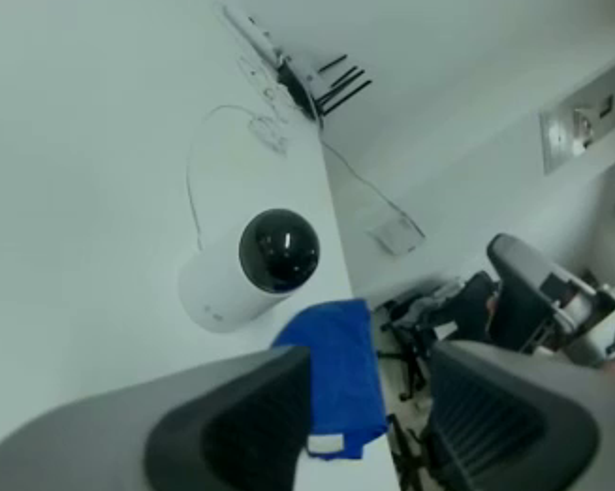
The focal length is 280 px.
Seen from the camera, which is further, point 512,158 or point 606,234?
point 606,234

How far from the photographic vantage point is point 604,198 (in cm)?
171.8

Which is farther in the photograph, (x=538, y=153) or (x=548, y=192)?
(x=548, y=192)

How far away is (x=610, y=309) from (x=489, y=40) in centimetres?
119.9

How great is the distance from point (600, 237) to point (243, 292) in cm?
411.9

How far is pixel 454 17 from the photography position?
75.5cm

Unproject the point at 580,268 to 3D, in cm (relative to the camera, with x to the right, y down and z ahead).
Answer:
(369.8, 44.4, 284.6)

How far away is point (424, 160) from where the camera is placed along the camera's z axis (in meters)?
1.100

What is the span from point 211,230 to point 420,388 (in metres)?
2.076

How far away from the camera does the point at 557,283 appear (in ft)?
0.573

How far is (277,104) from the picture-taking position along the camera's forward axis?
2.083 ft

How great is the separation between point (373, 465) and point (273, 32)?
3.682ft

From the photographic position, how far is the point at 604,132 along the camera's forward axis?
92.5 cm

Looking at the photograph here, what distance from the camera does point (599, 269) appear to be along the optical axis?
2530mm

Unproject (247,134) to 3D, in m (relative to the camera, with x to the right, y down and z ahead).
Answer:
(-0.103, -0.180, 0.445)

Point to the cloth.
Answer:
(335, 369)

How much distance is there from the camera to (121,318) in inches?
6.88

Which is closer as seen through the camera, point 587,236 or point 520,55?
point 520,55
